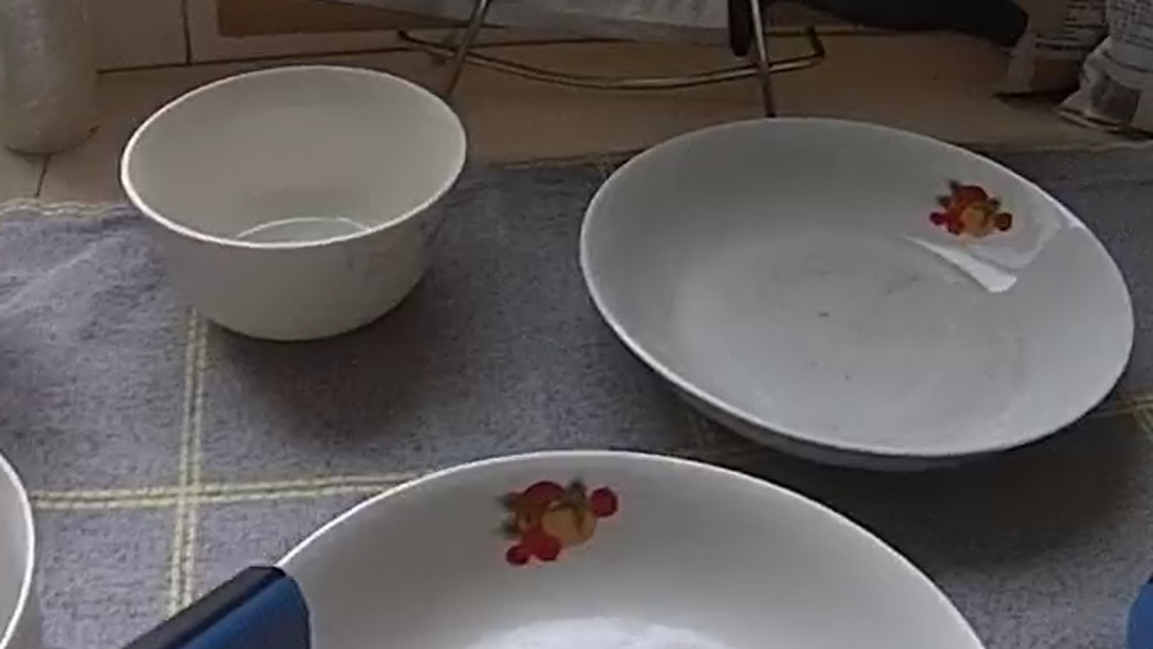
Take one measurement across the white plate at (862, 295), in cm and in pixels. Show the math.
Physical size ≈ 17.9 cm
Edges: (581, 228), (1126, 358)
Size in pixels = √((1126 − 581)² + (358 − 228)²) = 560 px
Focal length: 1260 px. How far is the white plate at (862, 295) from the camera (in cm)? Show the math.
Depth = focal length × physical size ÷ size in pixels = 1260 × 17.9 ÷ 560 = 40.3 cm
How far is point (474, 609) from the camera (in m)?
0.299
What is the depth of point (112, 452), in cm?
33.6
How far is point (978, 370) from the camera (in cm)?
40.9
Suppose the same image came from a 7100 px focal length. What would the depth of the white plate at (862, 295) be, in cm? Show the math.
Depth = focal length × physical size ÷ size in pixels = 7100 × 17.9 ÷ 560 = 226.9 cm
